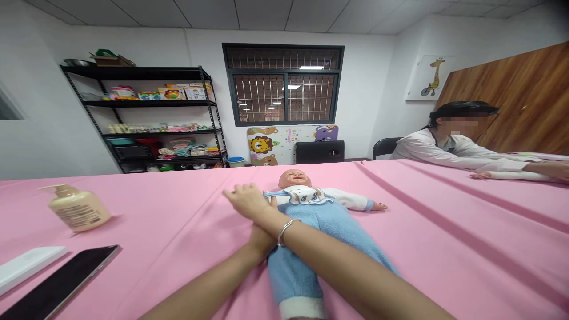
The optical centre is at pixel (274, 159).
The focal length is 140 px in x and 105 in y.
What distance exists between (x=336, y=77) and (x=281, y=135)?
143.4 cm

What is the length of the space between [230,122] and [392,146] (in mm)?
2088

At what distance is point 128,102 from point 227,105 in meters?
1.36

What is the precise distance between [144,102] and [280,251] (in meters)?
2.89

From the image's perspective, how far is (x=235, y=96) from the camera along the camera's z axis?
2098 millimetres

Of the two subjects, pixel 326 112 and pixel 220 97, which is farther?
pixel 326 112

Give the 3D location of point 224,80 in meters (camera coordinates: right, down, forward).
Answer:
(-0.696, -1.448, 1.960)

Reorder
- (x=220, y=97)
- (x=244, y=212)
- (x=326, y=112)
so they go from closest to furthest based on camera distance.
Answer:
(x=244, y=212) → (x=220, y=97) → (x=326, y=112)

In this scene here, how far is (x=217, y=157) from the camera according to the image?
7.344 ft

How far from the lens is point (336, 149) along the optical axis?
2.71 metres

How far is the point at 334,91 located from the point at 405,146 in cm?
178.3

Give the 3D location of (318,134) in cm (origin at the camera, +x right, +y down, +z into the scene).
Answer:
(76.5, -57.6, 249.9)

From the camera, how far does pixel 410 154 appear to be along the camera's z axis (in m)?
1.07

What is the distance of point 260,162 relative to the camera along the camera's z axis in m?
2.40

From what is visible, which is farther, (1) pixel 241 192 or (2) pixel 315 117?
(2) pixel 315 117

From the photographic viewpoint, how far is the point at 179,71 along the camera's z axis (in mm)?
1731

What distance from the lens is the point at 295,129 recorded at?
235.8cm

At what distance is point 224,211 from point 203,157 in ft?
7.24

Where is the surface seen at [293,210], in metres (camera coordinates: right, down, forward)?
(0.044, 0.163, 0.338)

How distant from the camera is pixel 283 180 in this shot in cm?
49.5

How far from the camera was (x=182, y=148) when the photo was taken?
2.30 m

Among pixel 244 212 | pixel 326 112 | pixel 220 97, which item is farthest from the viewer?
pixel 326 112
